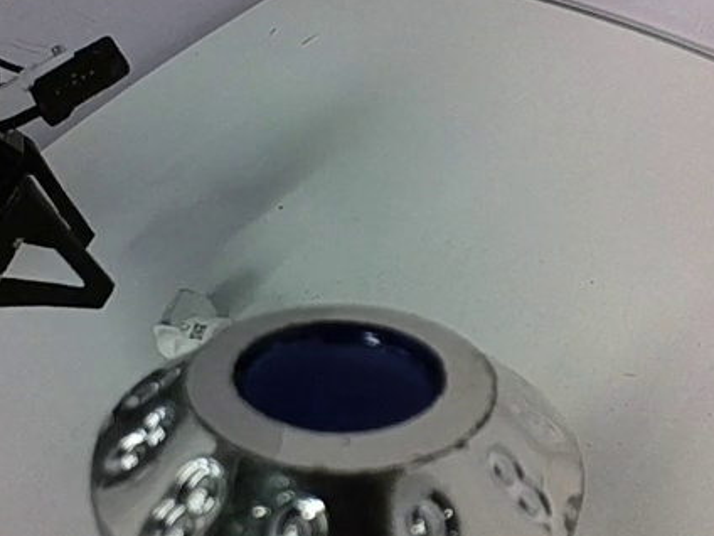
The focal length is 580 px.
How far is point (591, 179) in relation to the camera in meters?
0.394

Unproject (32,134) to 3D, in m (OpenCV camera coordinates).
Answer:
(-0.383, -0.158, 0.602)

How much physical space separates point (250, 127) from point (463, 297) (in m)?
0.279

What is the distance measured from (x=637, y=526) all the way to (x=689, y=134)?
0.995 ft

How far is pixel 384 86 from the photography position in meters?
0.518

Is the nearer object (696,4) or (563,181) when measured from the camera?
(563,181)

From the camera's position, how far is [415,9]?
1.983 ft

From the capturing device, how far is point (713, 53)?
460mm

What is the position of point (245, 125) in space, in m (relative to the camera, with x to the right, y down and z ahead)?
(-0.105, -0.134, 0.530)

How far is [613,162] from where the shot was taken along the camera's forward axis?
1.310 ft

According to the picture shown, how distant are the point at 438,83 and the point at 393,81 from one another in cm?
4.4

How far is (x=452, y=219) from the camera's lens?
401 mm

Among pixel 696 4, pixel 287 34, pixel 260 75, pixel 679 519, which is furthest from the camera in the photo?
pixel 287 34

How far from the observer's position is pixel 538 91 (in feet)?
1.535

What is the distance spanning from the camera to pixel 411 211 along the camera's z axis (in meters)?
0.414

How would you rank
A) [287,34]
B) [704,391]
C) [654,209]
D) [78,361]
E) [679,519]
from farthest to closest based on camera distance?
[287,34] → [78,361] → [654,209] → [704,391] → [679,519]

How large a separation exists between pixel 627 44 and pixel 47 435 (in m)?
0.593

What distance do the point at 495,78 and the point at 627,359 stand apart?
0.951ft

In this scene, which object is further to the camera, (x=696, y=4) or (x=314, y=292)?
(x=696, y=4)

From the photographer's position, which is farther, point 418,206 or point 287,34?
point 287,34

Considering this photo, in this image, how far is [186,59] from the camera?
65.3cm

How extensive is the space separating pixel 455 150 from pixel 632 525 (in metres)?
0.299

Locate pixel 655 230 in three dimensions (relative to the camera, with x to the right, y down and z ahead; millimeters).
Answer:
(201, -24, 355)
